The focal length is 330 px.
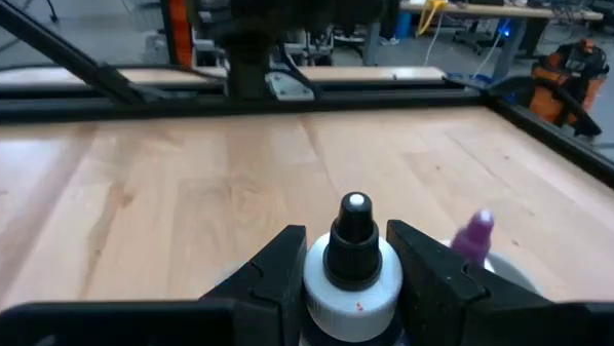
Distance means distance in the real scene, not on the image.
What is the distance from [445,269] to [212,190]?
263 millimetres

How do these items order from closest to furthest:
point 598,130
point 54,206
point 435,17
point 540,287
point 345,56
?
point 540,287 < point 54,206 < point 435,17 < point 598,130 < point 345,56

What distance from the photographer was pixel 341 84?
19.14 inches

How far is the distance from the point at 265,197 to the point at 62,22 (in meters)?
4.078

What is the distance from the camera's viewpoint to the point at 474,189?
0.332 metres

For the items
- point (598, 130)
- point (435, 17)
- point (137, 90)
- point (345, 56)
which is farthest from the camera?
point (345, 56)

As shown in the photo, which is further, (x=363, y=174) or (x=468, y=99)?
(x=468, y=99)

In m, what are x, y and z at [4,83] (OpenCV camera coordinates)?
(-0.375, -0.111, 0.420)

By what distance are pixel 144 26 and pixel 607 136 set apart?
322.1cm

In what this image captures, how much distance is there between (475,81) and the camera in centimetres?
53.1

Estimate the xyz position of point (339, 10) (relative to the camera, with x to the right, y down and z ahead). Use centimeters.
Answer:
(2.0, -10.1, 20.7)

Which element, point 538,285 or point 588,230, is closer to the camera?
point 538,285

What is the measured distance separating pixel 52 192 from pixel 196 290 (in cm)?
17.2

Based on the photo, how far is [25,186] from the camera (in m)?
0.293

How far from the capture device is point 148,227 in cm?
26.2

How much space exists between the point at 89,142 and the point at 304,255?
0.358 m

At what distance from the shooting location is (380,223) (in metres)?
0.283

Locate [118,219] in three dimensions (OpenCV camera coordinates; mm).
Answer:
(-150, 37, 268)

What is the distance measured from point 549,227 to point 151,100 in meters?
0.437

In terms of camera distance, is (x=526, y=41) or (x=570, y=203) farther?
(x=526, y=41)

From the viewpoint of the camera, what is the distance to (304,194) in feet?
1.010

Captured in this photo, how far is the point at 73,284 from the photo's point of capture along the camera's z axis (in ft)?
0.713

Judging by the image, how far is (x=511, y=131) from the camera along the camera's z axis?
0.442 m
